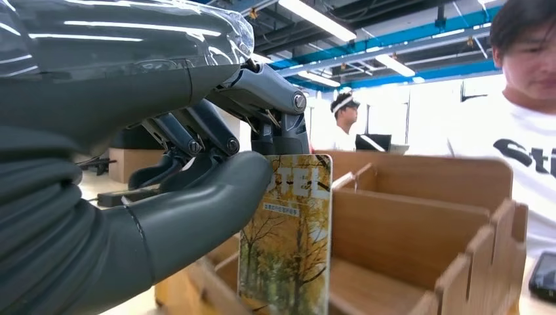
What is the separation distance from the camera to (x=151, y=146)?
1.059m
